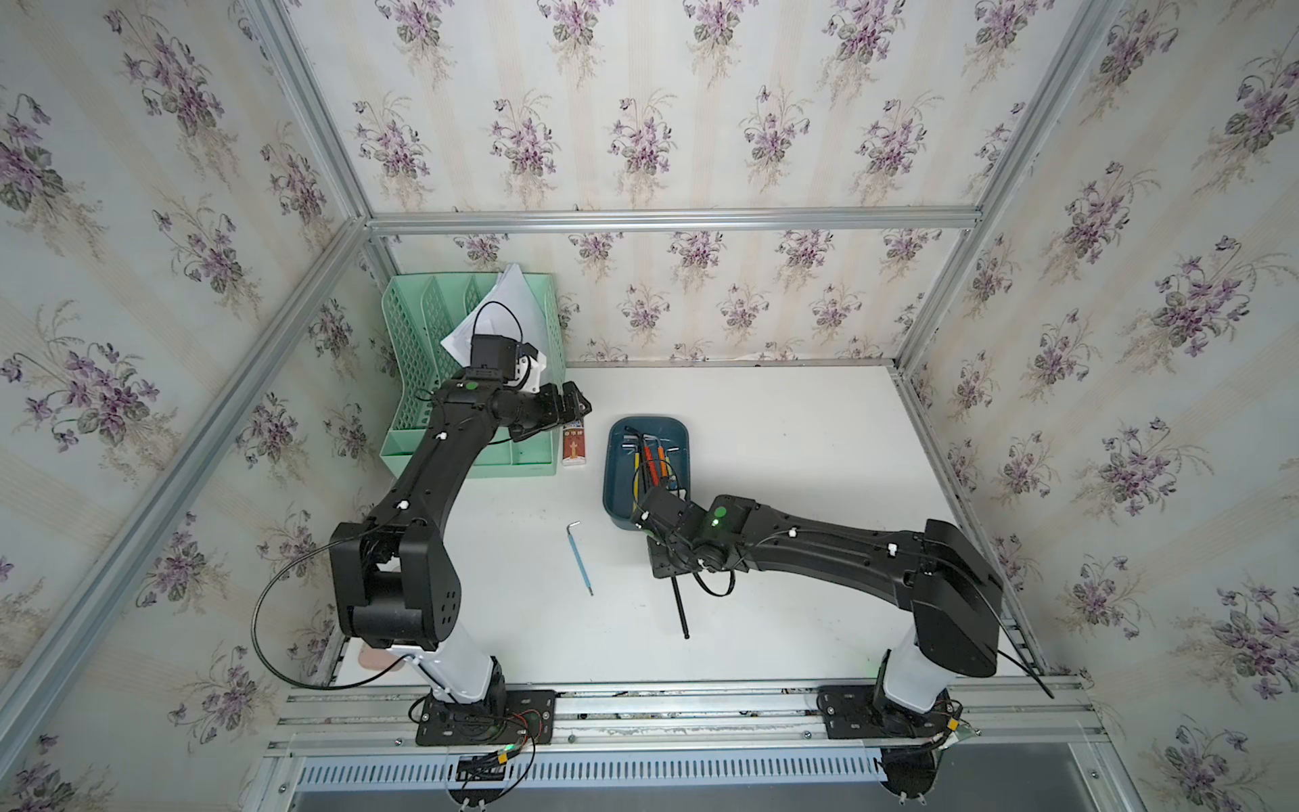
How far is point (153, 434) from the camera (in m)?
0.572
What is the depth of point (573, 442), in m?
1.059
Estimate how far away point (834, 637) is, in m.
0.826
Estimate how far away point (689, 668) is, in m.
0.814
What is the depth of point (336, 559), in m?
0.445
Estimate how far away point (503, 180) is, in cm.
93.2
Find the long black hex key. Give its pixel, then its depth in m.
(643, 476), 1.014 m
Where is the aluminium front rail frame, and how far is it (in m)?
(783, 719), 0.756 m
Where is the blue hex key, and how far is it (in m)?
(574, 551), 0.924 m
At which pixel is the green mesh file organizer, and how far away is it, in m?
(420, 309), 0.975 m
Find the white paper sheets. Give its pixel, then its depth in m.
(511, 308), 0.761 m
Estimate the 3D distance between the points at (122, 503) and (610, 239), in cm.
83.5
